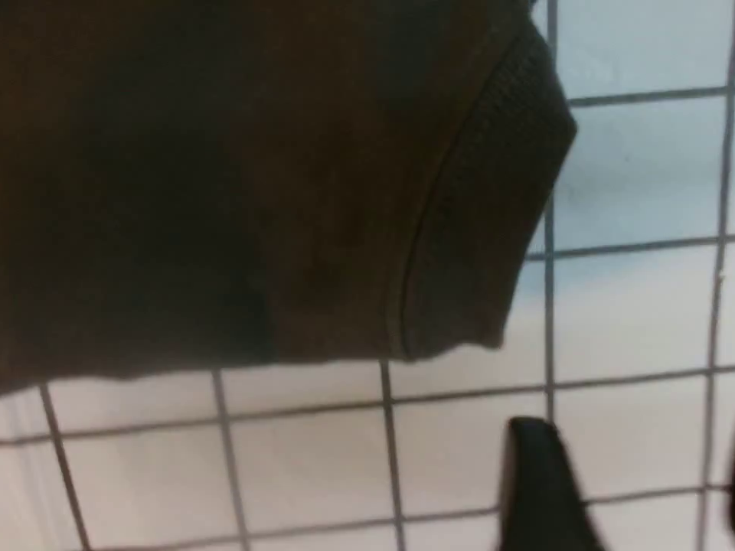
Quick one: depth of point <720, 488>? 8.0 inches.
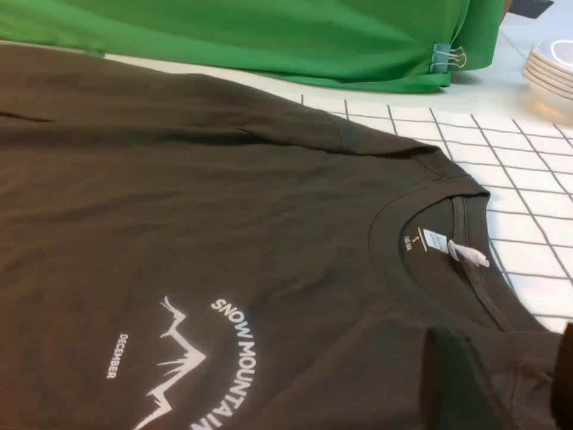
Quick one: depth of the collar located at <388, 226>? 15.7 inches.
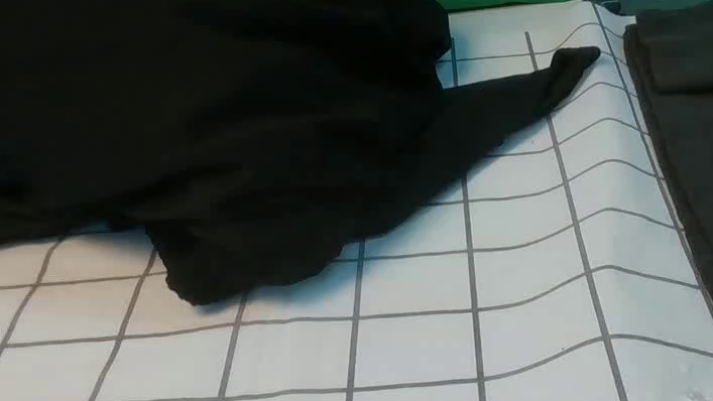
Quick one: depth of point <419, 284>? 14.7 inches.
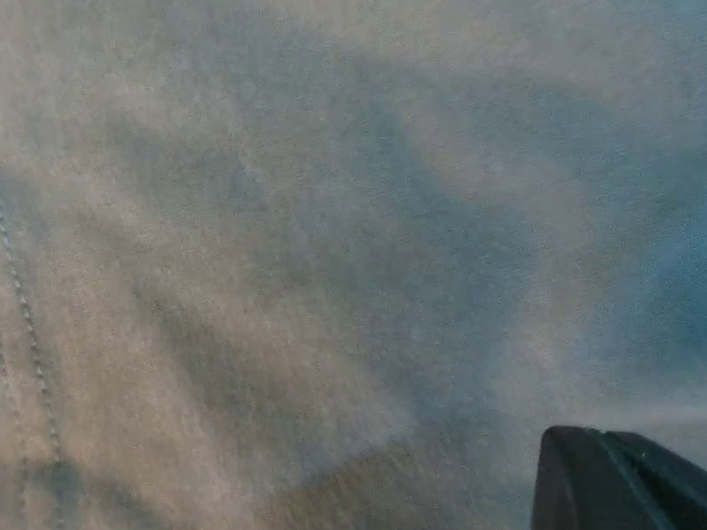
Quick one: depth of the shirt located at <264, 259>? 5.2 inches.
